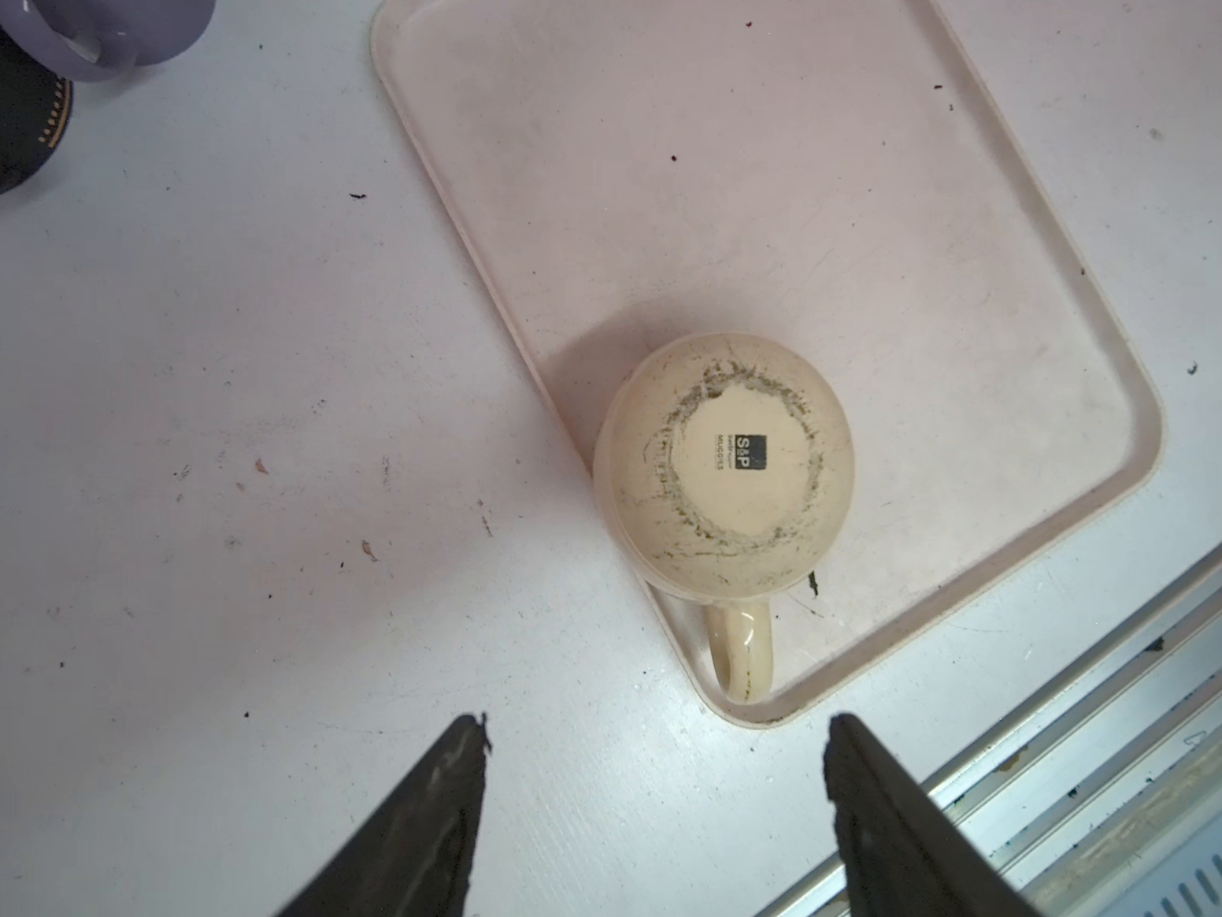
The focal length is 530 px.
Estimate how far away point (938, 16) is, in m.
0.280
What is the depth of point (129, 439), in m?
0.251
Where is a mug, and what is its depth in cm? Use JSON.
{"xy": [722, 451], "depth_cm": 17.3}
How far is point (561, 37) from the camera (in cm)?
27.4
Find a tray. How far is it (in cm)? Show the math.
Position in the image: (701, 159)
Edges: (538, 381), (1008, 136)
Apparent span = √((1008 − 538)² + (381 − 136)²) = 530 px
Physical span ≈ 27.3 cm
Distance from the camera = focal length × physical span ÷ apparent span = 530 × 27.3 ÷ 530 = 27.3 cm
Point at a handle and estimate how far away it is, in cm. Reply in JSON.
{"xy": [738, 622], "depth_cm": 19.3}
